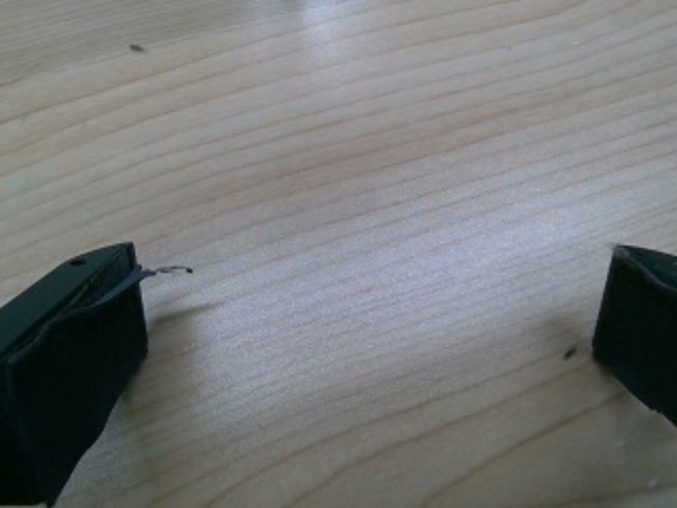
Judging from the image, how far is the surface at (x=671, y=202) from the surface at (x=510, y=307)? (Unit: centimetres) around 6.6 cm
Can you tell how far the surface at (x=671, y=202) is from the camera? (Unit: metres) around 0.147 m
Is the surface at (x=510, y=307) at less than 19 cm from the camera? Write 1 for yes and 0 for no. 1
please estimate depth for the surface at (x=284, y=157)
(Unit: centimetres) around 15.1 cm
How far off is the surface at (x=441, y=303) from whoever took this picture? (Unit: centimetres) around 13.2 cm
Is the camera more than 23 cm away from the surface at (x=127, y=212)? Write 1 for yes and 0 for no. 0
